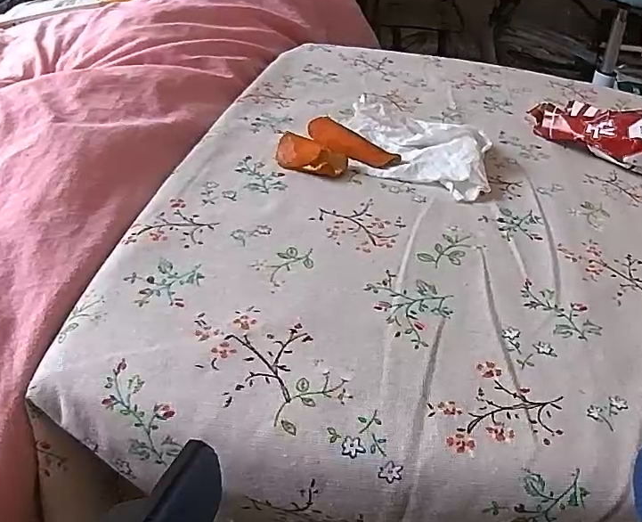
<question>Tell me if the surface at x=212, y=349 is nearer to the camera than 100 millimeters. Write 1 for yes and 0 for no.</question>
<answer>0</answer>
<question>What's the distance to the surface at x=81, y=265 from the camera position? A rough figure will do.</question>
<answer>The distance between the lens and the surface at x=81, y=265 is 29 centimeters.</answer>
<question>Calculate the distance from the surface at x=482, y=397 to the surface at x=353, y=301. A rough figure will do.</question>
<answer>As the crow flies, the surface at x=482, y=397 to the surface at x=353, y=301 is 8 centimeters.</answer>
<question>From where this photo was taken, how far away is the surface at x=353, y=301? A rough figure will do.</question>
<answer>The camera is separated from the surface at x=353, y=301 by 27 centimeters.</answer>
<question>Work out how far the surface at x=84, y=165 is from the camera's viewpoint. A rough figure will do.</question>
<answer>Measured from the camera, the surface at x=84, y=165 is 33 centimeters away.</answer>
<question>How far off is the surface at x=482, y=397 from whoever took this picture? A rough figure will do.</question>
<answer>In camera coordinates, the surface at x=482, y=397 has a depth of 22 centimeters.</answer>
